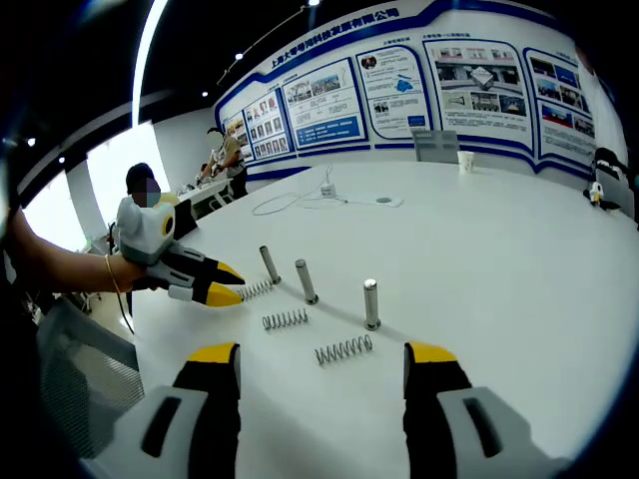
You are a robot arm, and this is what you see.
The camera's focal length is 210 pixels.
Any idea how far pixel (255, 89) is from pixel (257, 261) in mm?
3670
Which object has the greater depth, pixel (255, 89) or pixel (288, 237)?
pixel (255, 89)
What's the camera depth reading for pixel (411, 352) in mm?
78
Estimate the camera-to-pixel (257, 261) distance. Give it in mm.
364
